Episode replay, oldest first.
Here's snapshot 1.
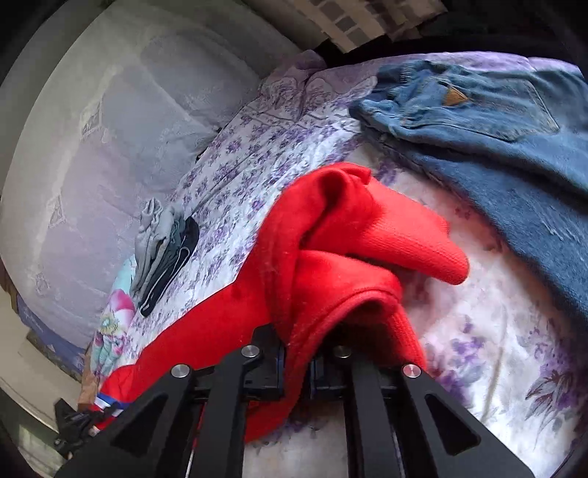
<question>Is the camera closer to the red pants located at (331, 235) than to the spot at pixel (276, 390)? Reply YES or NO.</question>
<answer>NO</answer>
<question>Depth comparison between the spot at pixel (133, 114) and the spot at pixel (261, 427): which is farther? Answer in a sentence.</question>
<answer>The farther one is the spot at pixel (133, 114).</answer>
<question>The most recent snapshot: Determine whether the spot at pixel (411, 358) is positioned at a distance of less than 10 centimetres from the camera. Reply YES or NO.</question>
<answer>YES</answer>
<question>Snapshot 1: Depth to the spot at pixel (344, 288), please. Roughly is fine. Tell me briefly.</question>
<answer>Depth: 7 centimetres.</answer>
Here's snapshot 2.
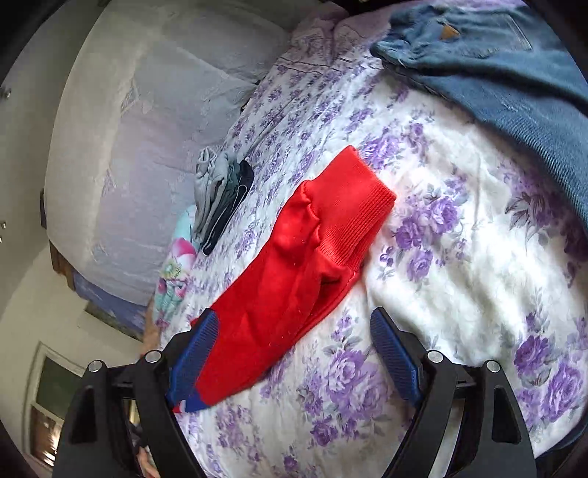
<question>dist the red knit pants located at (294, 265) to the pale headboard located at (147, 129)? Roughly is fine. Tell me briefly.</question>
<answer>Approximately 96 centimetres.</answer>
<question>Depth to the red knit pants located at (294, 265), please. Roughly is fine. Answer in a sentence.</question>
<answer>I'd say 16 centimetres.</answer>
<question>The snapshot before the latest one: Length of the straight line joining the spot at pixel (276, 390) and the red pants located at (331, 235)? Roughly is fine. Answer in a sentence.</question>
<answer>It comes to 6 centimetres.</answer>
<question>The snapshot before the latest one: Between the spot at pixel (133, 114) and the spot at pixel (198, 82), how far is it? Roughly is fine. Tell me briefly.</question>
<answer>Best guess: 26 centimetres.</answer>
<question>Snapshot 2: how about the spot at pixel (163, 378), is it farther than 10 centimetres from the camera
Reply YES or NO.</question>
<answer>NO</answer>
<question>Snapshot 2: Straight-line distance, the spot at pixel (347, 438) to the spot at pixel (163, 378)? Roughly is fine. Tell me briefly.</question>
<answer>Looks like 10 centimetres.</answer>
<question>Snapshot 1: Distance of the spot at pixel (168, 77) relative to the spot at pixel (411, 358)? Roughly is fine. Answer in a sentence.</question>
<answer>The distance is about 89 centimetres.</answer>
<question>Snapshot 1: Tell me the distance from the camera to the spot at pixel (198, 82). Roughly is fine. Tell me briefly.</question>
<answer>Close to 54 centimetres.</answer>
